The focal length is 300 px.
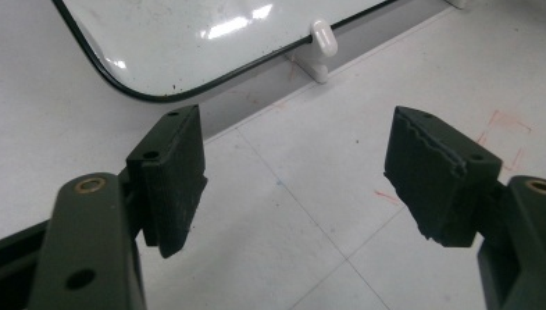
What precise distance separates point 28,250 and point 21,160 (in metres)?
0.12

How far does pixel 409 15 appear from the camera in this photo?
253 mm

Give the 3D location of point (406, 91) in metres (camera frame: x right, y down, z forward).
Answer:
(0.092, -0.044, 0.205)

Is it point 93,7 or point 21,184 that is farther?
point 21,184

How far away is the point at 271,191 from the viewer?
157mm

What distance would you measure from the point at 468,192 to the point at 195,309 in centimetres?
11.1

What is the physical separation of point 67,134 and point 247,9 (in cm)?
12.0

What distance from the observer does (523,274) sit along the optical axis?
0.06 meters

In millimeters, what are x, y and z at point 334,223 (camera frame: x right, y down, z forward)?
(31, 34, 151)

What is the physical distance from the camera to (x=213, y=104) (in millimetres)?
186

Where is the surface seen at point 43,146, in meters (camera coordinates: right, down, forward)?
(-0.122, -0.004, 0.162)

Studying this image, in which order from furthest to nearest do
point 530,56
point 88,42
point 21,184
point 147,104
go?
1. point 530,56
2. point 147,104
3. point 21,184
4. point 88,42

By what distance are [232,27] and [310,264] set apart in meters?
0.12

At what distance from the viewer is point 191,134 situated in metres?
0.10

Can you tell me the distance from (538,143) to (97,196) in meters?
0.24

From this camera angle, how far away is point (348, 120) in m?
0.19

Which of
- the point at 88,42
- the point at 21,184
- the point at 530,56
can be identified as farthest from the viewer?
the point at 530,56

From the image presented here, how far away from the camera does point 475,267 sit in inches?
5.67

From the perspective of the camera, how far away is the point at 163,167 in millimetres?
77

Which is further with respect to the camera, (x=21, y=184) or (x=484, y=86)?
(x=484, y=86)

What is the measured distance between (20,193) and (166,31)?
10.5 centimetres

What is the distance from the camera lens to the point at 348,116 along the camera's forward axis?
0.19m

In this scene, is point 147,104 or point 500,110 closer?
point 147,104
